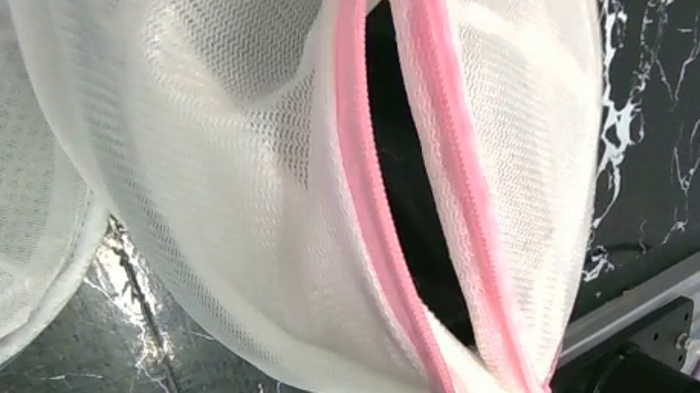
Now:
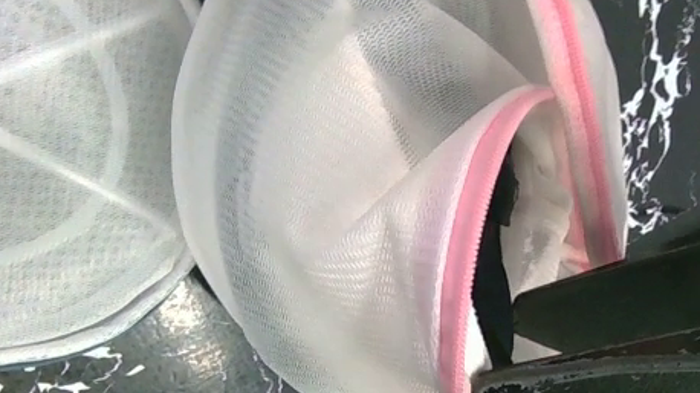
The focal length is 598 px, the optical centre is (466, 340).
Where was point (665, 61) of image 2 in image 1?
[618, 107]
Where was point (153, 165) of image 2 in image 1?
[1, 208]
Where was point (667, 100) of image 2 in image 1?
[618, 146]
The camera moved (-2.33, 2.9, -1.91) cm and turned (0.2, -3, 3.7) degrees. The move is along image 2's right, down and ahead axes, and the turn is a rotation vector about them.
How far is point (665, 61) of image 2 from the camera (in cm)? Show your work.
Match in image 1: (618, 107)
Lens distortion: small
Without the rotation = (618, 107) rotated by (-0.2, 3, -3.7) degrees = (636, 96)
Parallax in y = 96 - 61 = 35 px
Pixels from centre = 96 - 340 = -244 px
Depth = (focal length · move down - pixels from centre · move ahead) / parallax = (598 · 2.9 - (-244) · (-1.91)) / 35 = (1734.2 - 466.04) / 35 = 1268.16 / 35 = 36.2 cm
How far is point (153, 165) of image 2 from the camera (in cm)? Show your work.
Match in image 1: (1, 208)
Lens distortion: too large to triangulate
Depth by eye ≈ 19.6 cm
